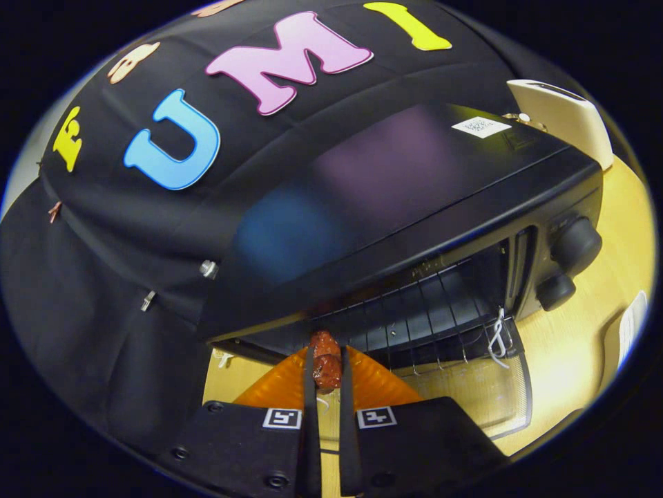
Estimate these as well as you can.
Which one is closer to the lens, pixel [257, 346] or pixel [148, 178], in this image? pixel [257, 346]
Which one is closer to the lens, pixel [141, 245] or pixel [165, 307], in this image? pixel [141, 245]
Which one is closer to the lens, pixel [218, 382] or pixel [219, 249], in this image? pixel [218, 382]
Pixel [413, 254] — depth? approximately 9.2 centimeters
